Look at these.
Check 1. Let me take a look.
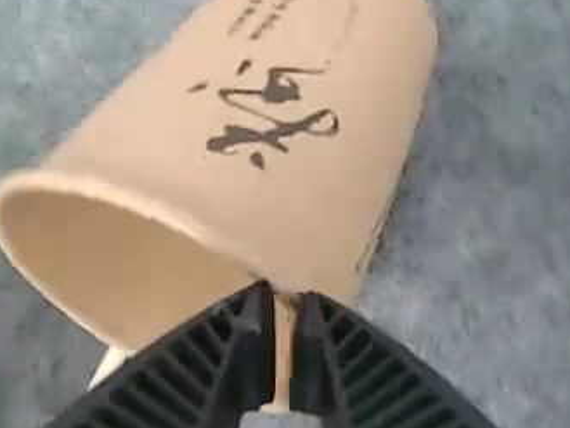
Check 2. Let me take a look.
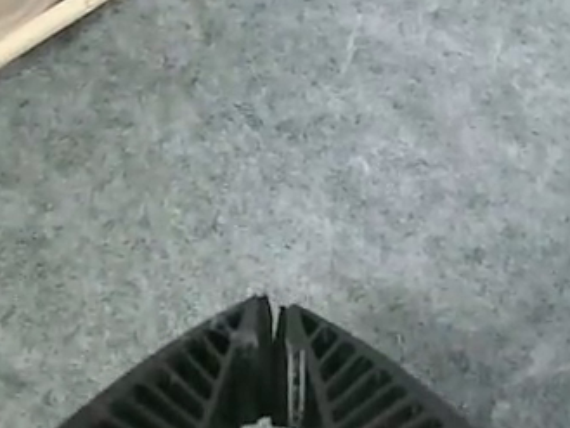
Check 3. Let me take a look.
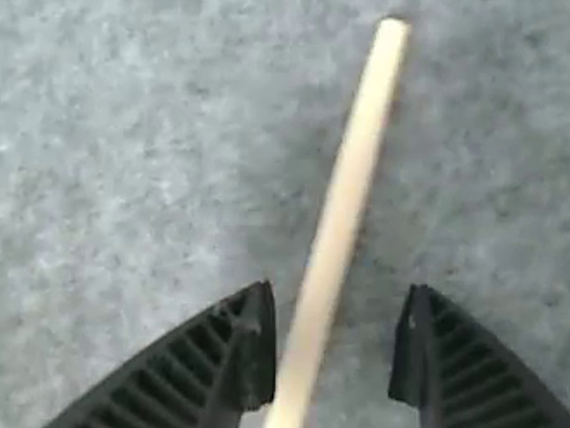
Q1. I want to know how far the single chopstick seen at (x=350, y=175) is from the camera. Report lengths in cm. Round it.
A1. Roughly 14 centimetres.

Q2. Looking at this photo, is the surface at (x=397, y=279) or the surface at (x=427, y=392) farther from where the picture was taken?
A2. The surface at (x=397, y=279).

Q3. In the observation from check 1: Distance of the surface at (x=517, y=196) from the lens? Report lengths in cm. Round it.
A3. Roughly 21 centimetres.

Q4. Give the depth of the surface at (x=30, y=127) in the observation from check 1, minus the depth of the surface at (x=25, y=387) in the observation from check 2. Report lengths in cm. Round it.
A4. 6 centimetres.

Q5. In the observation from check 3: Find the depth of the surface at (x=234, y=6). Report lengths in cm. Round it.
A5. Roughly 15 centimetres.

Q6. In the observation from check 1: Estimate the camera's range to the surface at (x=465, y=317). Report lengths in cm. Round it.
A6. Roughly 20 centimetres.

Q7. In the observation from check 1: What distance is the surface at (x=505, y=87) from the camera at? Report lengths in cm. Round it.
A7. Roughly 21 centimetres.

